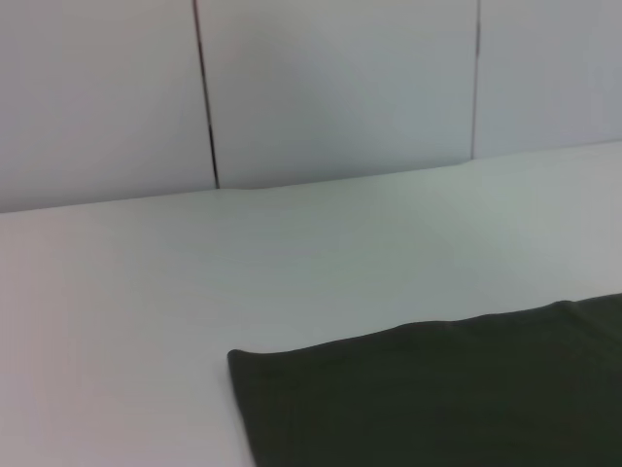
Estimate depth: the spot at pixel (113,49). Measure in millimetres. 747 mm
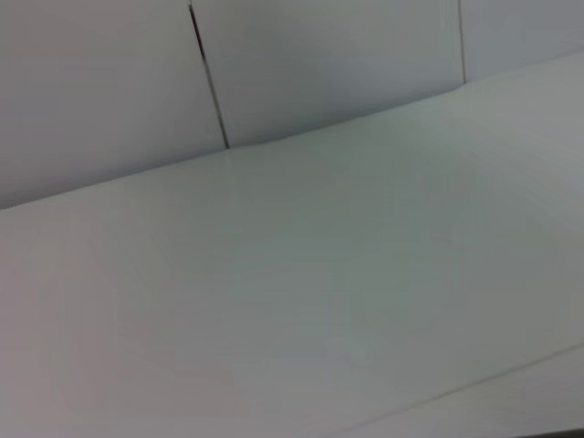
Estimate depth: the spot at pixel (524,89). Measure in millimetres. 808 mm
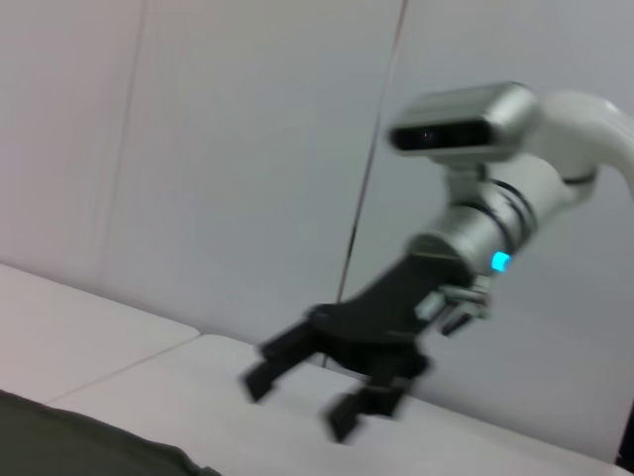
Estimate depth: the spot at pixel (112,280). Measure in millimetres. 943 mm
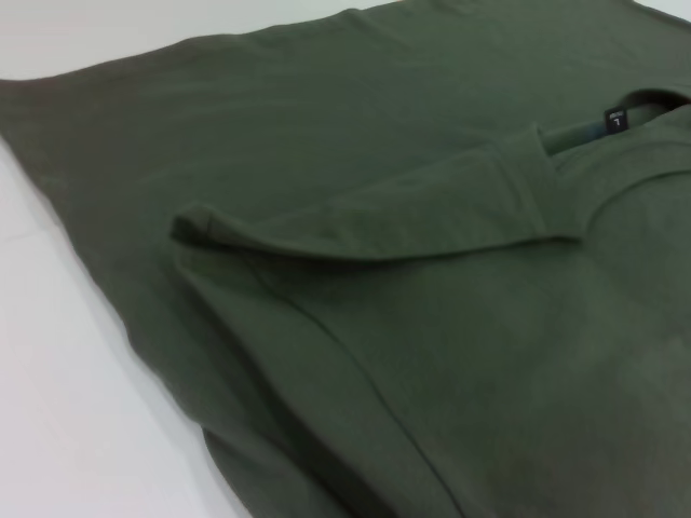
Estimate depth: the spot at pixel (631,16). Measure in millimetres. 548 mm
